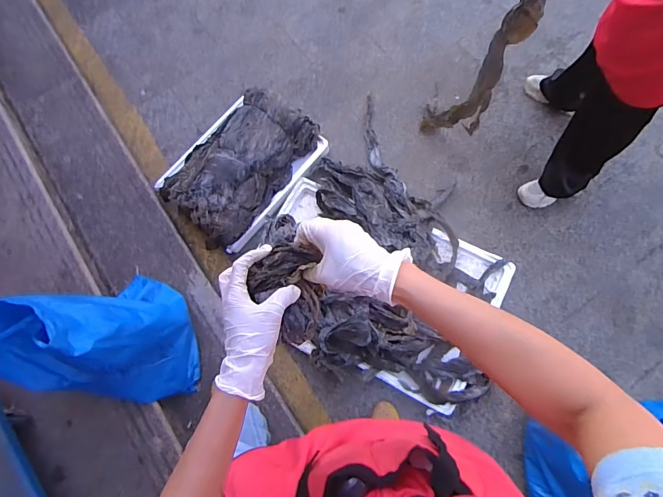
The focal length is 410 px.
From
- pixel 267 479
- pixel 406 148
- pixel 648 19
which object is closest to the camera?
pixel 267 479

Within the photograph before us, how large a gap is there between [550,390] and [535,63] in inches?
73.94

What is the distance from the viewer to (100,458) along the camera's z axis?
1.23 m

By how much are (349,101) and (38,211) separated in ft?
4.18

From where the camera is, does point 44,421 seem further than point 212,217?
No

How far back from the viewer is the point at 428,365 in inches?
56.33

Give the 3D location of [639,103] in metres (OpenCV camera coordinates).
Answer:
(0.847, -0.397, 1.126)

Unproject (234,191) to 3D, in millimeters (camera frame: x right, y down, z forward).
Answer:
(-364, -213, 1525)

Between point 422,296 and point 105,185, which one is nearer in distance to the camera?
point 422,296

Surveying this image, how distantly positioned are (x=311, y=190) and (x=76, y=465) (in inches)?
47.31

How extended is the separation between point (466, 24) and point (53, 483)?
92.77 inches

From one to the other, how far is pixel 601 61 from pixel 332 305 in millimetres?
1102

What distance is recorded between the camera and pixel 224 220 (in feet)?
5.03

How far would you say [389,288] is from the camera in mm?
420

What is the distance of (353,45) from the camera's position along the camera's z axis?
6.205 ft

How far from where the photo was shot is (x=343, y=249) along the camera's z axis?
1.445ft

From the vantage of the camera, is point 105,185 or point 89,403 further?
point 105,185

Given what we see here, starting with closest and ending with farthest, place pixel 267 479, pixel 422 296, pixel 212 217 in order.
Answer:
pixel 422 296 → pixel 267 479 → pixel 212 217

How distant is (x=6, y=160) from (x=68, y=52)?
665mm

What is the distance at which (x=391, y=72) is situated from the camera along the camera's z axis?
1838mm

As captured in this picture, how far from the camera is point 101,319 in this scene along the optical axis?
40.85 inches

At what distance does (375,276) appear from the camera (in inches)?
16.80

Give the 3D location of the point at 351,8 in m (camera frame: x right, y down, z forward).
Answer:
(0.097, -1.150, 1.948)
